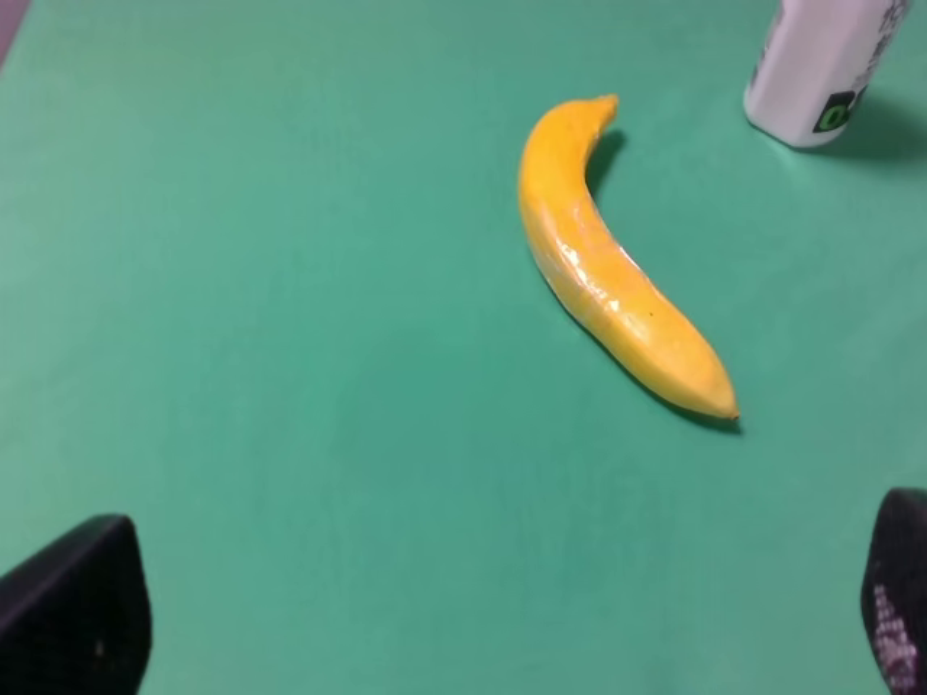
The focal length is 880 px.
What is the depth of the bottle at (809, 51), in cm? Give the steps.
True span ≈ 5.8 cm
Opposite edges: (770, 31), (867, 82)
Apparent span = sqrt((867 - 770)^2 + (82 - 31)^2) = 110 px
Distance = focal length * true span / apparent span = 880 * 5.8 / 110 = 46.4 cm
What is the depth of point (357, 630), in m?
0.356
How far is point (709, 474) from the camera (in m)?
0.394
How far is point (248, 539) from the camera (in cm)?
37.4
